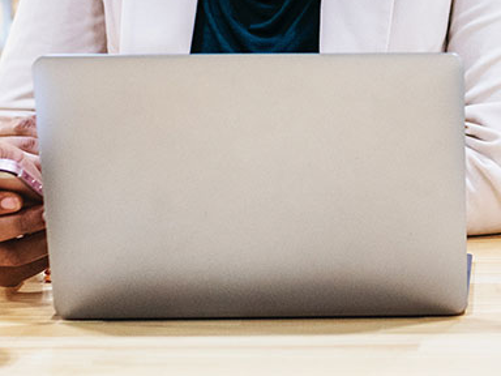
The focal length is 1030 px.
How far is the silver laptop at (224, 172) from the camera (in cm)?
71.8
